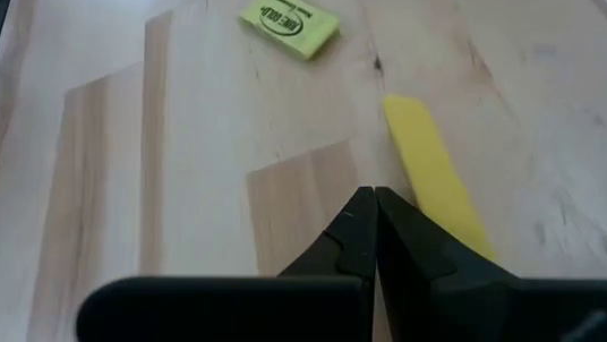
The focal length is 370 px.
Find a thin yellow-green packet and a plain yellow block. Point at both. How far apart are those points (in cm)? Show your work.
Thin yellow-green packet: pixel (296, 24), depth ≈ 14.7 cm
Plain yellow block: pixel (421, 128), depth ≈ 11.7 cm
Offset across the image ≈ 6.1 cm
Depth offset = 14.7 - 11.7 = 3.0 cm
Total distance = √(offset across the image² + depth offset²) = √(6.1² + 3.0²) = 6.8 cm
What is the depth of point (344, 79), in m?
0.14
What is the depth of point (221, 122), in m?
0.14
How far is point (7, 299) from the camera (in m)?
0.14
